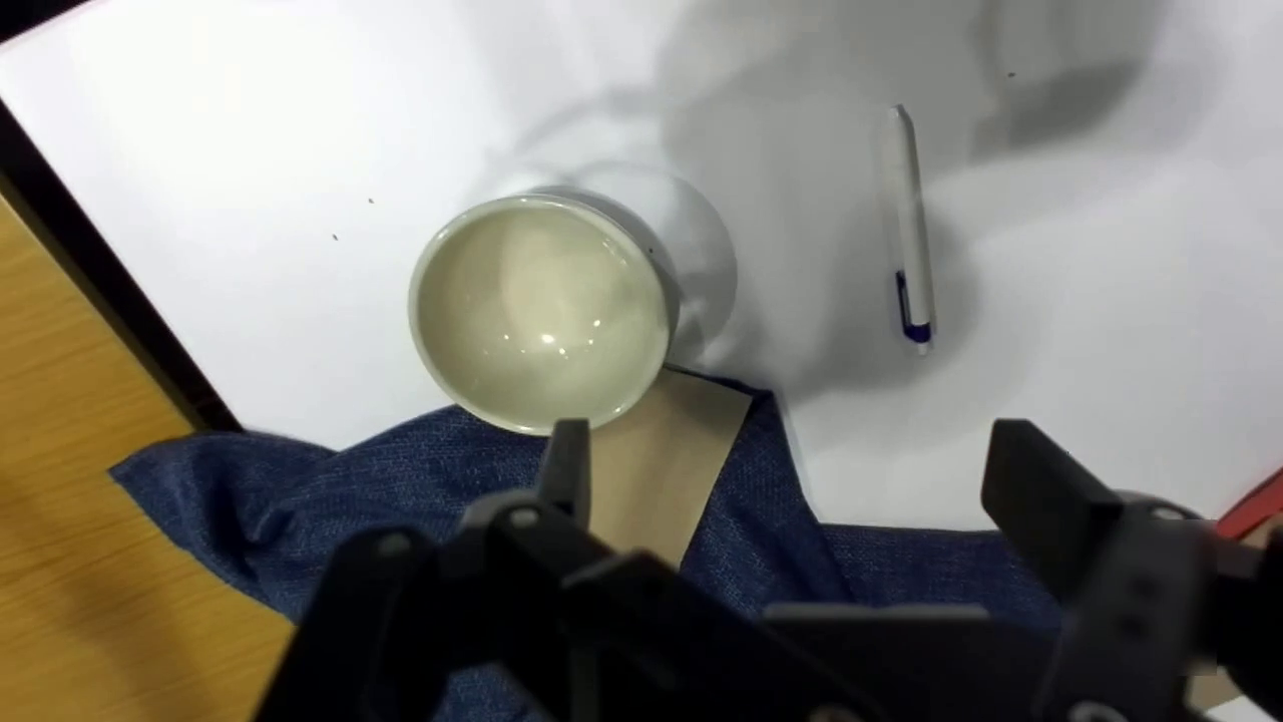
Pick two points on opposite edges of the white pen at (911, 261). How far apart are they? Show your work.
True size ~ 14.1 cm
Edges: (895, 105), (921, 353)
Size in pixels = sqrt((921 - 895)**2 + (353 - 105)**2) = 249 px
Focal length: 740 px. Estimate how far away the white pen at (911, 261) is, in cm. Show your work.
Depth = focal length * true size / size in pixels = 740 * 14.1 / 249 = 41.9 cm
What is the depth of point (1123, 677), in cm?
7.4
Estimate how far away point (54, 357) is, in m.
0.44
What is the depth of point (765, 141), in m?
0.38
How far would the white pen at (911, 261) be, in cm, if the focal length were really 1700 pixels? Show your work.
Depth = focal length * true size / size in pixels = 1700 * 14.1 / 249 = 96.3 cm
